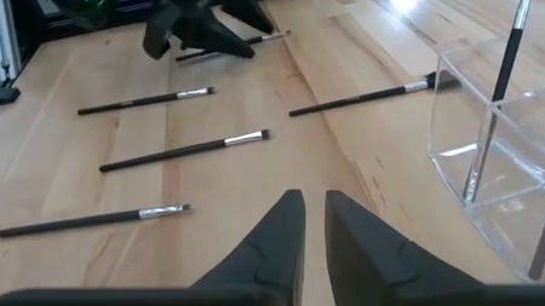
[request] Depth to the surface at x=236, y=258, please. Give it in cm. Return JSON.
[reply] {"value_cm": 6.7}
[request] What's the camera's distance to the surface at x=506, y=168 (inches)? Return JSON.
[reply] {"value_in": 10.3}
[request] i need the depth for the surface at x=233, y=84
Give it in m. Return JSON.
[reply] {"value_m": 0.399}
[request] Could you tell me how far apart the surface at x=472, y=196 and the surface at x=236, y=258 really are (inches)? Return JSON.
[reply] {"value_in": 8.8}
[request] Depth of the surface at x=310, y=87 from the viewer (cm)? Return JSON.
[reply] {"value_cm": 37.2}
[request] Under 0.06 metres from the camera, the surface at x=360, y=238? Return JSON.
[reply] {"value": false}
